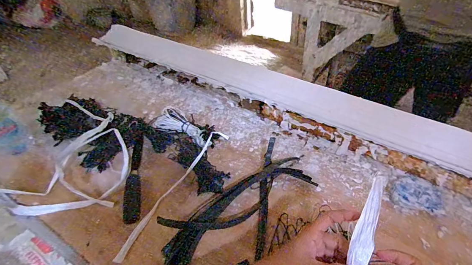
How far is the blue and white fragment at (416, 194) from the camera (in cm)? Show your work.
Endpoints: (389, 189), (443, 201)
Real span ≈ 10.3 cm
Apparent span = sqrt((443 - 389)^2 + (201 - 189)^2) = 55 px
Focal length ≈ 260 px
Distance from the camera = focal length * real span / apparent span = 260 * 10.3 / 55 = 48.7 cm
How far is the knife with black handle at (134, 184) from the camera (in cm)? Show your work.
Endpoints: (138, 135), (134, 222)
Real span ≈ 16.9 cm
Apparent span = sqrt((138 - 134)^2 + (222 - 135)^2) = 87 px
Distance from the camera = focal length * real span / apparent span = 260 * 16.9 / 87 = 50.5 cm
